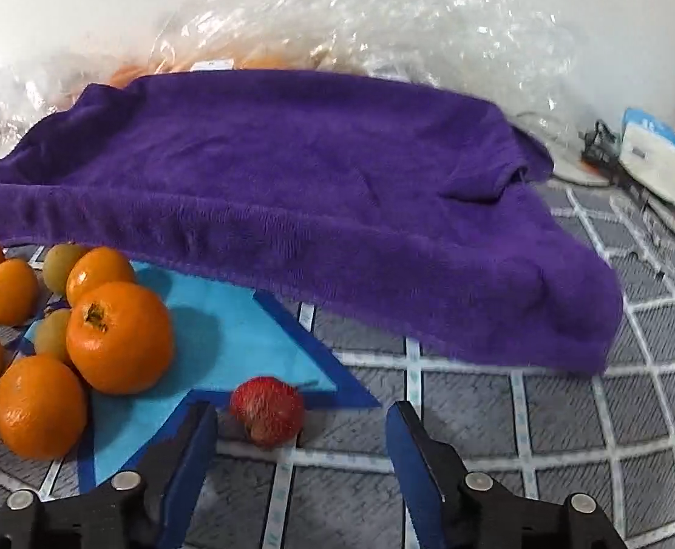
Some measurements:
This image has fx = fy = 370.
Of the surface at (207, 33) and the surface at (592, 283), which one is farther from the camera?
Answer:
the surface at (207, 33)
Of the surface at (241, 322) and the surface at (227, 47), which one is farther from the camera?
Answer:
the surface at (227, 47)
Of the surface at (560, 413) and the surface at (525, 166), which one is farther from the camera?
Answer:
the surface at (525, 166)
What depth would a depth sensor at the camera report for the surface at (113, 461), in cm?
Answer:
about 10.0 cm
